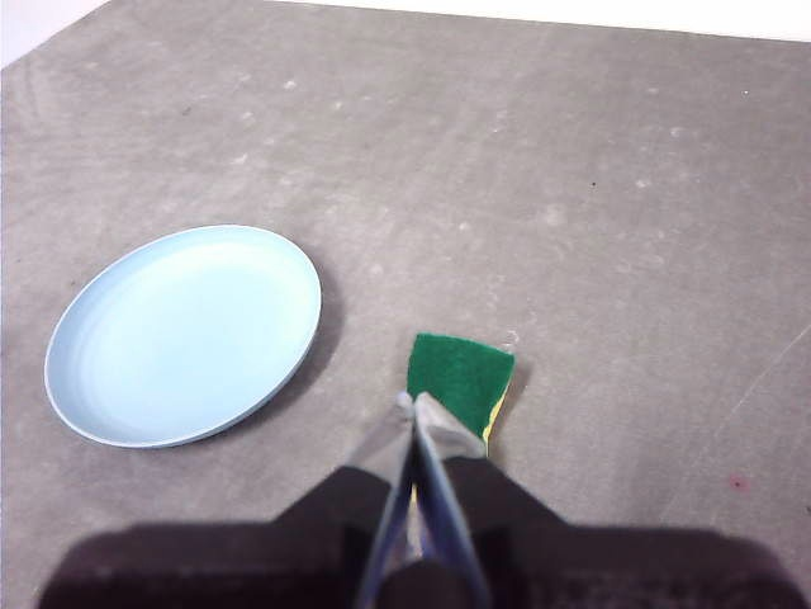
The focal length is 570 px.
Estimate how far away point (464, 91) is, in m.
0.62
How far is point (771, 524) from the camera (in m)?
0.31
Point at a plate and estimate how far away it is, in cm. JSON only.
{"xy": [193, 329], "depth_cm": 43.7}
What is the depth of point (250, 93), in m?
0.66
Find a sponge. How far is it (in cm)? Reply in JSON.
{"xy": [465, 373], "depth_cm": 35.1}
